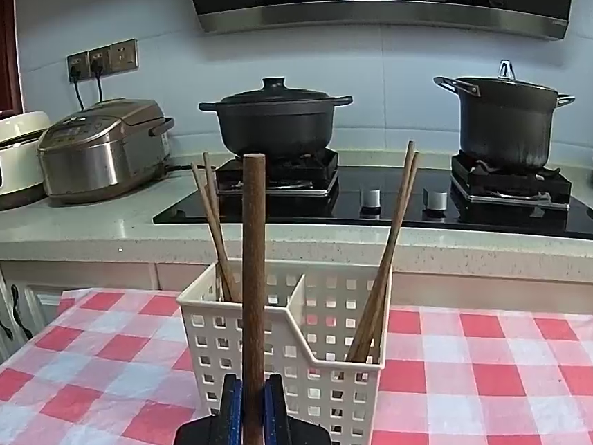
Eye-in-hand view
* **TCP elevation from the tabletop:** 192 mm
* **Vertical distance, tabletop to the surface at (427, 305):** 0 mm
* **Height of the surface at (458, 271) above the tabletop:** 61 mm
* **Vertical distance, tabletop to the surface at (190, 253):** 73 mm
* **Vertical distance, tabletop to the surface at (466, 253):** 86 mm
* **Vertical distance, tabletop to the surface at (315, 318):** 97 mm
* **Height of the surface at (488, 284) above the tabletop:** 41 mm
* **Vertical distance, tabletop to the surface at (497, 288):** 35 mm
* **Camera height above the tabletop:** 280 mm
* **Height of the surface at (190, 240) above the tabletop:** 92 mm
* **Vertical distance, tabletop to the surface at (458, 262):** 73 mm
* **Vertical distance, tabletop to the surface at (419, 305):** 0 mm
